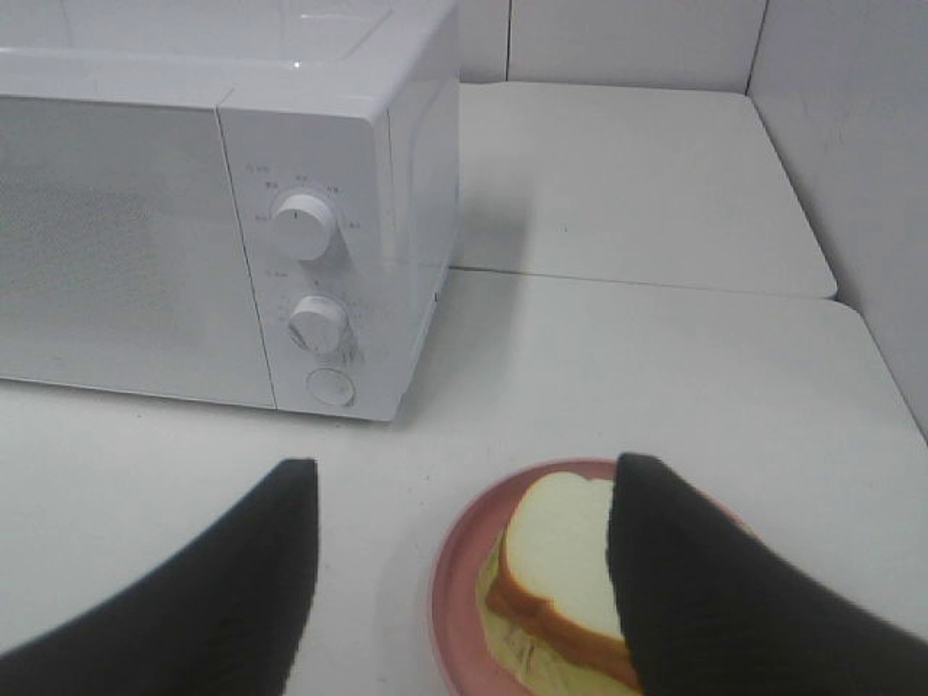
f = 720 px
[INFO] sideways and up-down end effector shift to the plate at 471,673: Right 0.3 in / down 9.6 in.
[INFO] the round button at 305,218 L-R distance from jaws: Left 3.4 in.
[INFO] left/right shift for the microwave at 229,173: Left 5.3 in.
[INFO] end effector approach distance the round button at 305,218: 12.7 in.
